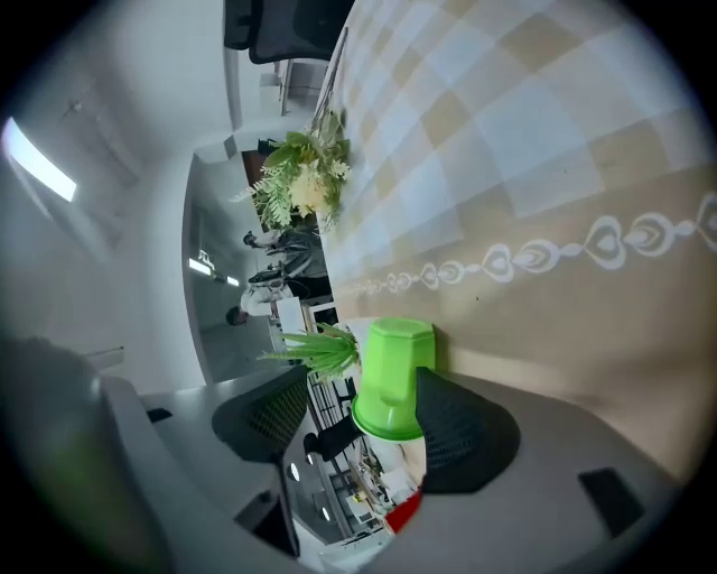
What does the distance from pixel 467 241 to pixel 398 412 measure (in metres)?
0.12

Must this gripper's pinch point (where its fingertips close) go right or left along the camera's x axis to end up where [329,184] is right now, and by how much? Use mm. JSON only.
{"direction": "left", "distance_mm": 34}

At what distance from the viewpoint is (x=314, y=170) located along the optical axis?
180 millimetres

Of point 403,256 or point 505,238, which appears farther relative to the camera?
point 403,256

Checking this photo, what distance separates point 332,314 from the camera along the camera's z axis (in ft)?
10.42

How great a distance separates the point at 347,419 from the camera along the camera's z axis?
5.276ft

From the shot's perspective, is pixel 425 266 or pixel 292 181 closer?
pixel 425 266

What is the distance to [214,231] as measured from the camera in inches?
156.91

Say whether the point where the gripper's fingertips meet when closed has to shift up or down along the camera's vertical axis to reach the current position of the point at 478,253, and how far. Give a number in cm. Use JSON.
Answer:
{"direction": "up", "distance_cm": 7.1}

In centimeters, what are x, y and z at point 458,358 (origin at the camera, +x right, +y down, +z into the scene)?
(7.2, 5.2, 10.7)

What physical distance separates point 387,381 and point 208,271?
4.99 metres

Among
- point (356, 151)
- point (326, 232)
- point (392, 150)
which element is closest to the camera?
point (392, 150)

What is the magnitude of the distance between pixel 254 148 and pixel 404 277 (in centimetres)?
359.1

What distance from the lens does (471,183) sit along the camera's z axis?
76 mm

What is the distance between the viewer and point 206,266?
10.703 ft

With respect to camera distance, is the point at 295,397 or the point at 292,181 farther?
the point at 292,181

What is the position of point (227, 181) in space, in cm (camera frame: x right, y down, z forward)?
(-270.3, -215.8, 263.5)

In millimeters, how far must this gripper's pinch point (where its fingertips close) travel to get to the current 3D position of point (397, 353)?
33

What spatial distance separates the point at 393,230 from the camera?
0.489ft

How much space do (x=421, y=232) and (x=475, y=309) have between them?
6.6 cm

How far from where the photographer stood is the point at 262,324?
17.603 feet

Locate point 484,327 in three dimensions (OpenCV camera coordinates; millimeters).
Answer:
(75, 25, 87)

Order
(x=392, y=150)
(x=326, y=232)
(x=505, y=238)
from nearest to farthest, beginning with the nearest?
(x=505, y=238), (x=392, y=150), (x=326, y=232)

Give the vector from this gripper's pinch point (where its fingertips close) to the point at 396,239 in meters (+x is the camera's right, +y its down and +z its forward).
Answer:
(0.040, -0.095, 0.042)

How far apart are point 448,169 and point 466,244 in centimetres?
4.8

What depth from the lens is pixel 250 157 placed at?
7.771 feet
